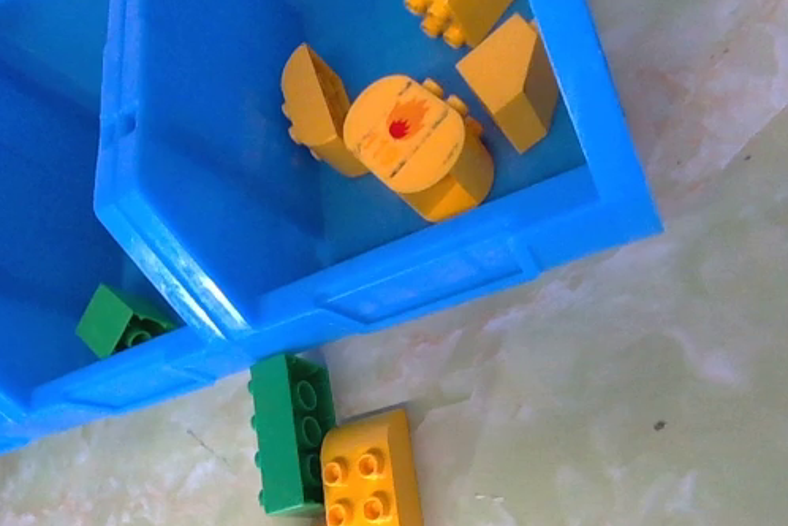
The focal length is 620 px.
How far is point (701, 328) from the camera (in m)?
0.200
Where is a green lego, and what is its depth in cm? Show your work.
Position in the image: (291, 431)
Endpoints: (287, 353), (301, 511)
Size in the image = √((301 − 287)² + (511 − 353)²) = 159 px
Physical size ≈ 6.4 cm
Distance = focal length × physical size / size in the image = 620 × 6.4 / 159 = 25.0 cm
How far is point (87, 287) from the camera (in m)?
0.363
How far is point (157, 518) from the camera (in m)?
0.317
